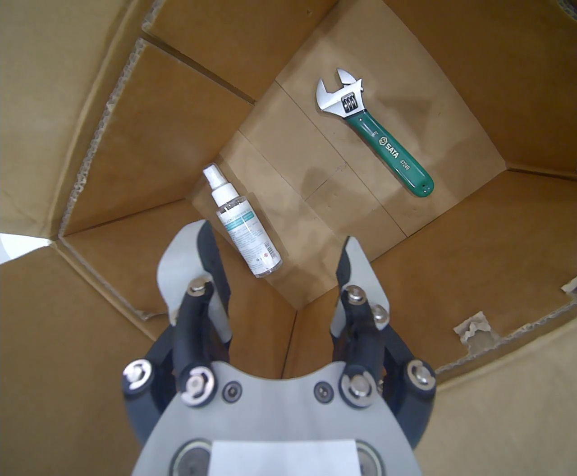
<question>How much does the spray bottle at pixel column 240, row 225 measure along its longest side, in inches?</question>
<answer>about 5.5 inches</answer>
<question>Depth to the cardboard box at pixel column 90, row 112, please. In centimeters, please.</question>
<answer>about 10.4 centimeters</answer>
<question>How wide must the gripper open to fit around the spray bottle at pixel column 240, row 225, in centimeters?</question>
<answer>about 3.7 centimeters</answer>
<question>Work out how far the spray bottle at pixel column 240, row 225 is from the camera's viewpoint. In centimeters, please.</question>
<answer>about 24.2 centimeters</answer>
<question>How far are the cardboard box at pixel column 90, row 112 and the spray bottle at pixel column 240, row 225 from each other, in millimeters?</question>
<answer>about 156 millimeters</answer>
